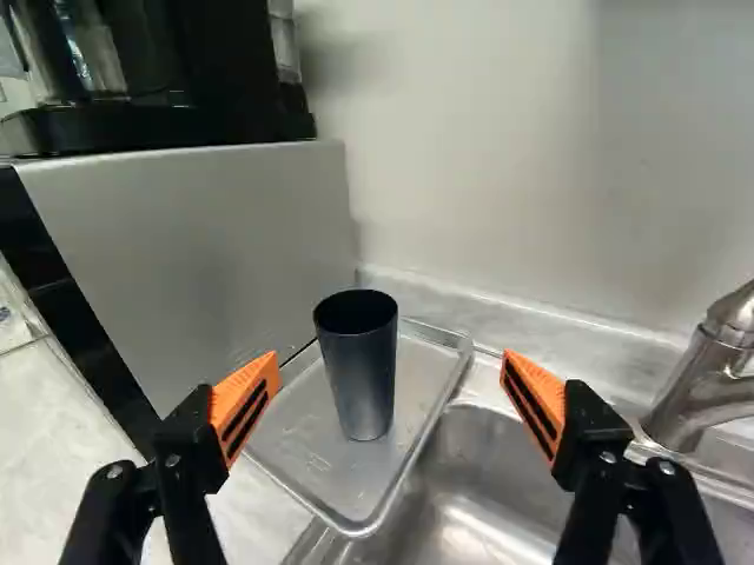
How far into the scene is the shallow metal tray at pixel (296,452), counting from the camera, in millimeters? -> ~337 millimeters
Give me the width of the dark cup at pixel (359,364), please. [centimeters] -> ~7.4 centimeters
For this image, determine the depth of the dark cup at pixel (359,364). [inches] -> ~10.8 inches
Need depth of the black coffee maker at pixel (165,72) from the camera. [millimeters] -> ~246 millimeters
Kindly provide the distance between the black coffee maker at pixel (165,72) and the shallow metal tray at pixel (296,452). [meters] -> ~0.414 meters
